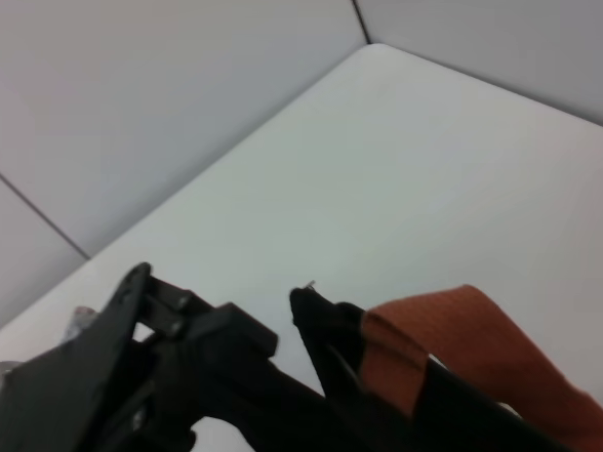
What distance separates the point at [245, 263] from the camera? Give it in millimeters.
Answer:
577 mm.
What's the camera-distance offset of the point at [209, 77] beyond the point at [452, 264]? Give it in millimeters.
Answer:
183 mm.
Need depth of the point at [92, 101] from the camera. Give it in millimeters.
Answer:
604 mm.
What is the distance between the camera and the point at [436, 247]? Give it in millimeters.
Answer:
497 mm.
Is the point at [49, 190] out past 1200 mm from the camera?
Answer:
No.
